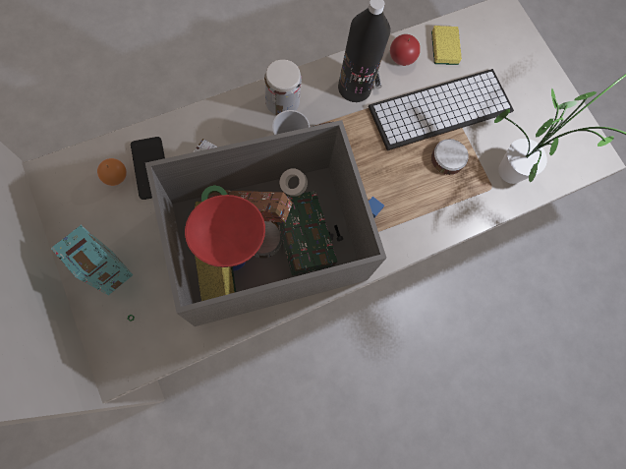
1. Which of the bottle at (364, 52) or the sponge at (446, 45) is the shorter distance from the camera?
the bottle
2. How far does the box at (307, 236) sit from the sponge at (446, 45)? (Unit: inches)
about 26.4 inches
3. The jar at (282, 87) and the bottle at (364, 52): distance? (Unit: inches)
about 7.8 inches
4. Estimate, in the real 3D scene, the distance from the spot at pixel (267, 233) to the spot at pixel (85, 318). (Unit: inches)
about 17.0 inches
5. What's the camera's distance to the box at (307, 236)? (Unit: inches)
about 43.9 inches
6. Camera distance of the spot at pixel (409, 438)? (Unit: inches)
about 67.2 inches
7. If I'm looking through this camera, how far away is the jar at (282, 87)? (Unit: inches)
about 46.8 inches
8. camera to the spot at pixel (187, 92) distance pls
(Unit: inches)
about 78.7 inches
